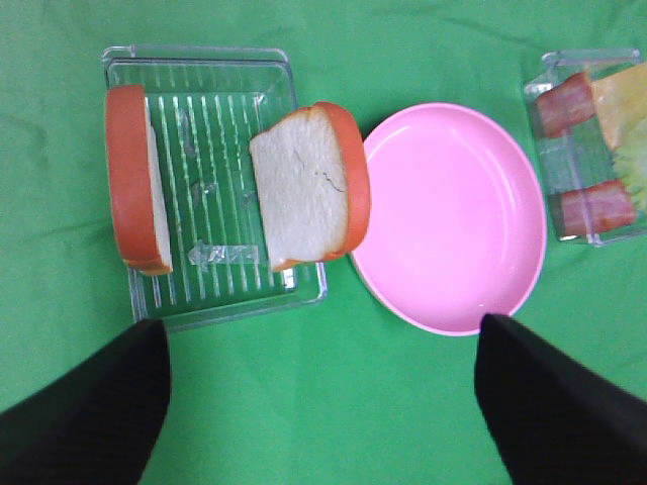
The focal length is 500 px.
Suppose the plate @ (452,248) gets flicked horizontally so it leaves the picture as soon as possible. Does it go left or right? right
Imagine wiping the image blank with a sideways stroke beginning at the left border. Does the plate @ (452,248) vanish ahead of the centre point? no
